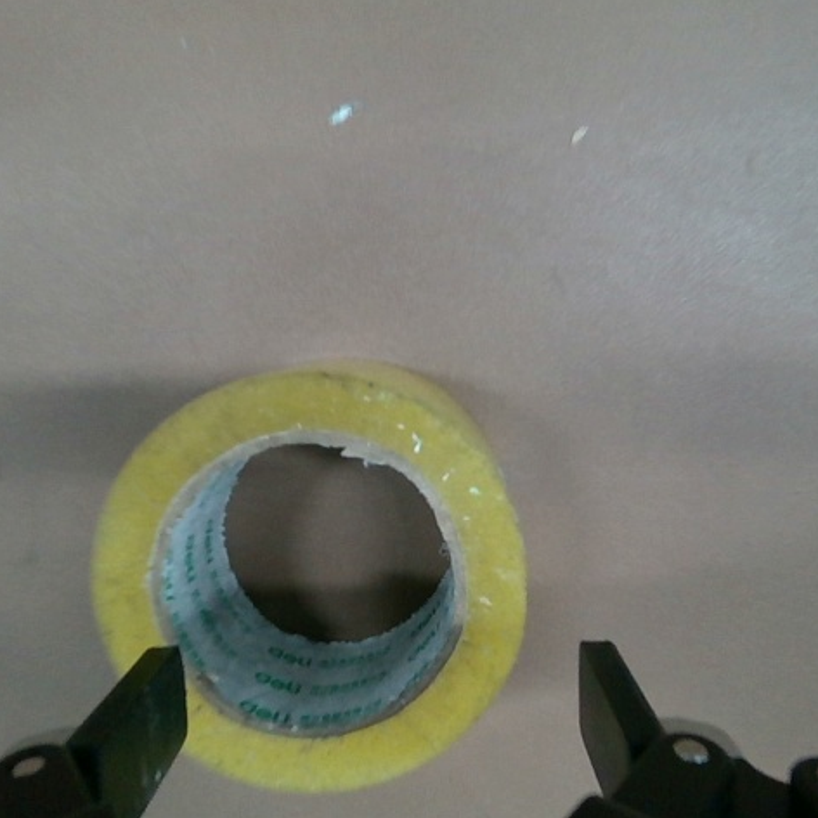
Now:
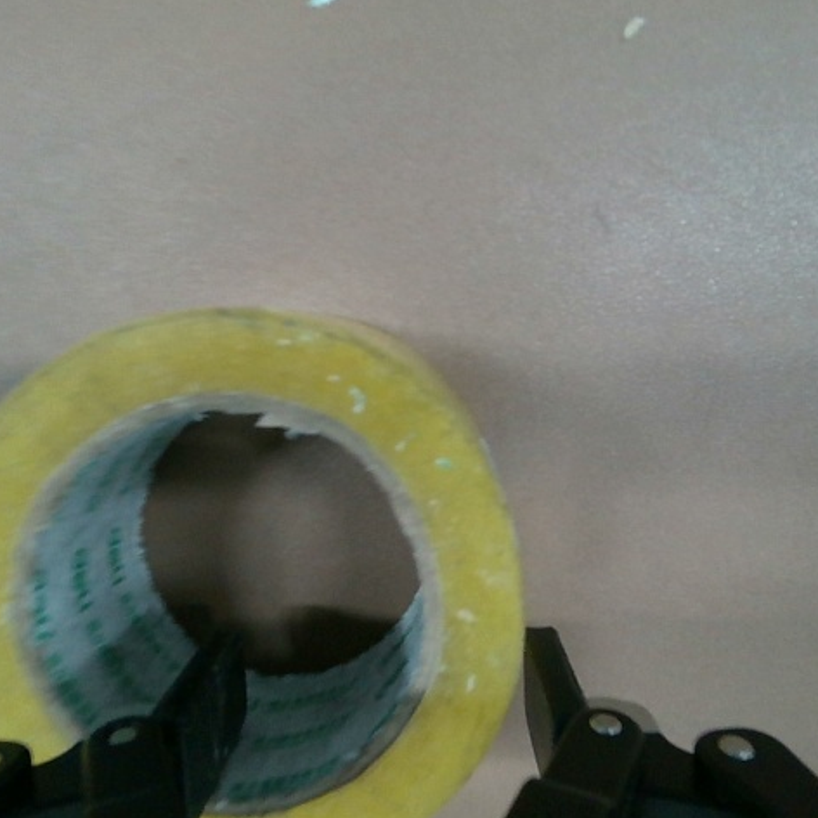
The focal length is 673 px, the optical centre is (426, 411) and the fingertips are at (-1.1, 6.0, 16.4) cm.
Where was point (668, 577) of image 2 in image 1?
[616, 559]
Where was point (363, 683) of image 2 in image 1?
[396, 649]
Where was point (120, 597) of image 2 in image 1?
[210, 573]
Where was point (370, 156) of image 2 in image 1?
[377, 235]
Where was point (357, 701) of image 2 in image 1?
[393, 661]
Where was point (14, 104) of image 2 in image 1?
[102, 197]
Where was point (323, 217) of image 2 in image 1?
[342, 283]
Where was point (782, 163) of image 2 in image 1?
[696, 236]
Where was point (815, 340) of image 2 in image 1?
[727, 372]
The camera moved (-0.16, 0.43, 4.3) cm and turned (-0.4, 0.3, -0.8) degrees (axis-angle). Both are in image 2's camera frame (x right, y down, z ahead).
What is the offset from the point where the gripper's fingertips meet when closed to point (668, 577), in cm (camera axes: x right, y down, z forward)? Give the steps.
Same point in image 1: (616, 559)
Lens distortion: small
Without the rotation = (616, 559) rotated by (0.4, -0.3, 0.8) degrees = (610, 556)
Shift in x = 610 - 668 = -58 px
Pixels from centre = 610 - 426 = 184 px
Depth = (focal length * move right - pixels from centre * move ahead) / shift = (673 * (-0.16) - 184 * 4.3) / (-58) = (-107.68 - 791.2) / (-58) = -898.88 / (-58) = 15.5 cm
Right of the camera = (x - centre x) * depth / focal length = (668 - 426) * 15.5 / 673 = 5.6 cm
Down from the camera = (y - centre y) * depth / focal length = (577 - 411) * 15.5 / 673 = 3.8 cm
Offset = (right, down, depth) - fingertips = (5.6, 3.8, 15.5) - (-1.1, 6.0, 16.4) = (6.7, -2.2, -0.9) cm
Would the fingertips close on that exact spot? no
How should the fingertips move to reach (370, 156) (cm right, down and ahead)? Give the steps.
Same point in image 1: (377, 235)
Lens distortion: small
Without the rotation = (377, 235) rotated by (0.4, -0.3, 0.8) degrees = (376, 229)
Shift in y = 229 - 156 = 73 px
Pixels from centre = 229 - 411 = -182 px
Depth = (focal length * move down - pixels from centre * move ahead) / shift = (673 * 0.43 - (-182) * 4.3) / 73 = (289.39 - (-782.6)) / 73 = 1071.99 / 73 = 14.7 cm
Right of the camera = (x - centre x) * depth / focal length = (370 - 426) * 14.7 / 673 = -1.2 cm
Down from the camera = (y - centre y) * depth / focal length = (156 - 411) * 14.7 / 673 = -5.6 cm
Offset = (right, down, depth) - fingertips = (-1.2, -5.6, 14.7) - (-1.1, 6.0, 16.4) = (-0.1, -11.6, -1.7) cm
Would the fingertips close on that exact spot? no
